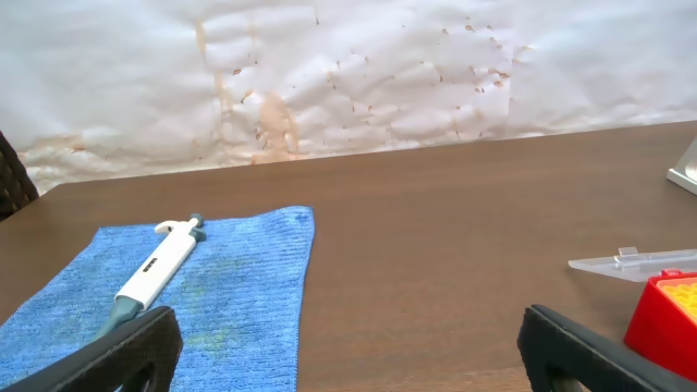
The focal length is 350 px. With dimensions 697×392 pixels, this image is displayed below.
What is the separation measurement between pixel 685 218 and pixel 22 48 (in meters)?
0.92

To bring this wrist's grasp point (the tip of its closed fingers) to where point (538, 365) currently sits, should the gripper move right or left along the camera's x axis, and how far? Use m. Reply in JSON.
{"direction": "right", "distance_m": 0.047}

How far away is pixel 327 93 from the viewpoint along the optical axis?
573 millimetres

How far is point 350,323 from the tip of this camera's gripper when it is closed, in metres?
0.22

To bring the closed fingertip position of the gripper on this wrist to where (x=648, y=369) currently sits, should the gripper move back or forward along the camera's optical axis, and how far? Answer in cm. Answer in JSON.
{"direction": "back", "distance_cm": 3.6}

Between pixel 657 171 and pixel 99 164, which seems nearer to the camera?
pixel 657 171

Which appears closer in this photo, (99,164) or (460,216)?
(460,216)

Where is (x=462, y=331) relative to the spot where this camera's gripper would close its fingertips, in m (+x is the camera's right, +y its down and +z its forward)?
(0.098, 0.073, 0.188)

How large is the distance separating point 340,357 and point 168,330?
20.8 centimetres

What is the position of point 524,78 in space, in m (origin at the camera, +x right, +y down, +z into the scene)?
(0.293, -0.189, 0.560)

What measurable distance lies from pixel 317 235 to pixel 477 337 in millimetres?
207

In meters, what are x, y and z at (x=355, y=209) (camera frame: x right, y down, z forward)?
(0.019, 0.016, 0.460)

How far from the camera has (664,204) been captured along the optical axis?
398mm

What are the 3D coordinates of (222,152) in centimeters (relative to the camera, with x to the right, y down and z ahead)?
(-20.8, -7.8, 62.1)

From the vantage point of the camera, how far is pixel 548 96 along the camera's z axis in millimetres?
574

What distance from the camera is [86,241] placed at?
1.511 feet

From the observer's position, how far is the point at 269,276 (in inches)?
14.29

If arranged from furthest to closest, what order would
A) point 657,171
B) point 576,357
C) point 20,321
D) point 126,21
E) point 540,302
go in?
1. point 126,21
2. point 657,171
3. point 20,321
4. point 540,302
5. point 576,357

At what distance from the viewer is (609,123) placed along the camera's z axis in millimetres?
594

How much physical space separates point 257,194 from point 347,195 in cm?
13.7

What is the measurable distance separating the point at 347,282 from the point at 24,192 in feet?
2.20

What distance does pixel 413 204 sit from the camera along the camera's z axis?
1.497ft

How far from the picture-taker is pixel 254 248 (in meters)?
0.40

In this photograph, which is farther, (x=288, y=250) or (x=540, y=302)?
(x=288, y=250)

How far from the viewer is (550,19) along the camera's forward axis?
0.52 m

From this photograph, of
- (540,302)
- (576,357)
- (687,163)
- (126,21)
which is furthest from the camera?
(126,21)

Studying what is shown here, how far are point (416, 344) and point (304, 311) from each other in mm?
103
